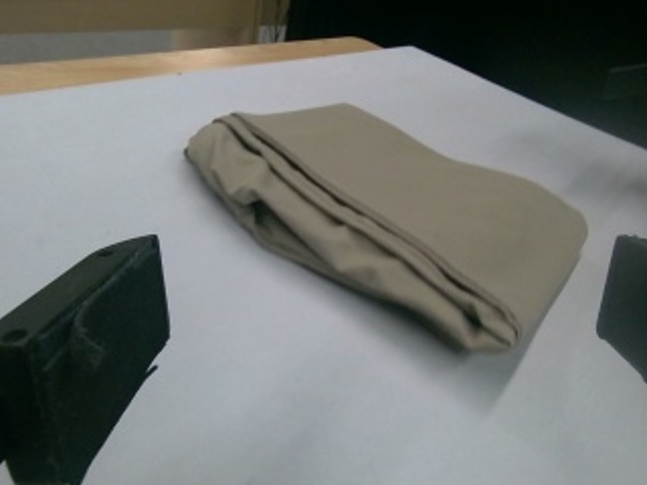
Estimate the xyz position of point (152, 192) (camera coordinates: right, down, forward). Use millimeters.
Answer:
(-100, -29, 259)

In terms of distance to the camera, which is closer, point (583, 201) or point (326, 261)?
point (326, 261)

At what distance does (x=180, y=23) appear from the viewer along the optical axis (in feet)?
5.272

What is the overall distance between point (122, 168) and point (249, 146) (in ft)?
0.264

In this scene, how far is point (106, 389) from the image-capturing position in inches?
2.79

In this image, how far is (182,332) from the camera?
188mm

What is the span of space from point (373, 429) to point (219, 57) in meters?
0.469

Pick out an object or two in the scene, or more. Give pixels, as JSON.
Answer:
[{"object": "cloth", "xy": [393, 213]}]

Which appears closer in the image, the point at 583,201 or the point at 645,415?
the point at 645,415

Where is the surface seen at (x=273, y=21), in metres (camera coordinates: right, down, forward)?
(-0.210, -0.943, 1.867)

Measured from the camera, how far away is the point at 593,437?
0.189 metres

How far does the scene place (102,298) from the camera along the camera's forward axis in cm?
6.9

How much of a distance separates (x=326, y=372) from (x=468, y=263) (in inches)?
3.91

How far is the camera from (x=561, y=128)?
1.643 ft

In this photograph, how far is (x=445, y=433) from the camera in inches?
6.92

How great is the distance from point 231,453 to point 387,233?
13.6cm

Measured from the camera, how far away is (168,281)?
0.675 ft

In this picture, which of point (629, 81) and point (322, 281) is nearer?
point (322, 281)
